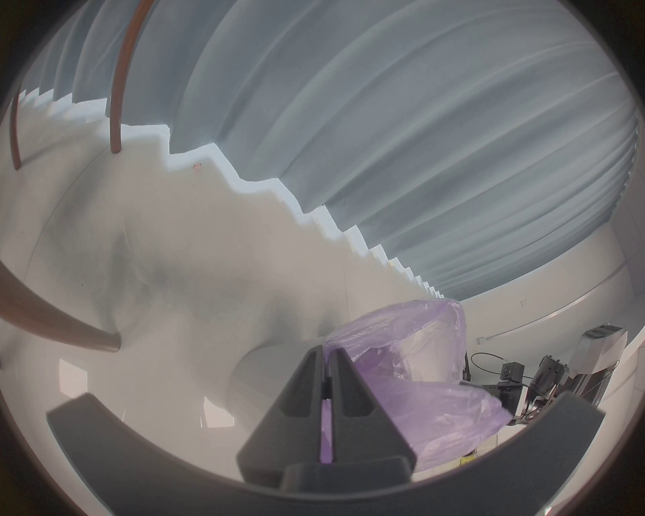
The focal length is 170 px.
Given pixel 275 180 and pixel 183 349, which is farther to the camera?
pixel 275 180

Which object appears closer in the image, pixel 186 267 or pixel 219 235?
pixel 186 267

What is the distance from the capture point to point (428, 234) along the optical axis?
746 millimetres

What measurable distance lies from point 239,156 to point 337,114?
283 millimetres

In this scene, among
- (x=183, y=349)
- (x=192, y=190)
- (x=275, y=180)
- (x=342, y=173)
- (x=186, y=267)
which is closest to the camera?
(x=183, y=349)

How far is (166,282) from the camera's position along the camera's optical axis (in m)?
0.250

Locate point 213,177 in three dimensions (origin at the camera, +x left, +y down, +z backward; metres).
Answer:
(0.288, -0.212, -0.392)

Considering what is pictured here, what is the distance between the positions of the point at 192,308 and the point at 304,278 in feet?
0.968

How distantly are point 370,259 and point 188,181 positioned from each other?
738 mm

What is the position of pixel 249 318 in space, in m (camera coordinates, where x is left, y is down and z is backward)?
(0.153, 0.126, -0.340)

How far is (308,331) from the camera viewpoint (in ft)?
1.439

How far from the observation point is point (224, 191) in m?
0.404

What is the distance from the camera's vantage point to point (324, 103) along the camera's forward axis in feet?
1.118

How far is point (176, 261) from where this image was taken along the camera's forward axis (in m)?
0.275

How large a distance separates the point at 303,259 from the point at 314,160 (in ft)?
0.941

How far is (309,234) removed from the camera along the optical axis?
22.77 inches

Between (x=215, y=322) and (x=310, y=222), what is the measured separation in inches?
16.88

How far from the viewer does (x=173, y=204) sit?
0.979 feet

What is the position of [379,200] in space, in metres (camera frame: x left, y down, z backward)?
(-0.189, -0.191, -0.551)

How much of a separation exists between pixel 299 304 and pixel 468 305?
100.50 inches

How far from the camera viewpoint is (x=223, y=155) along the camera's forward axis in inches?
17.01

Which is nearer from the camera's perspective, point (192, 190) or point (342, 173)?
point (192, 190)

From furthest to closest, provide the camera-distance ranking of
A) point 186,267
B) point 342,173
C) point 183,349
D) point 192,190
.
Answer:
point 342,173
point 192,190
point 186,267
point 183,349
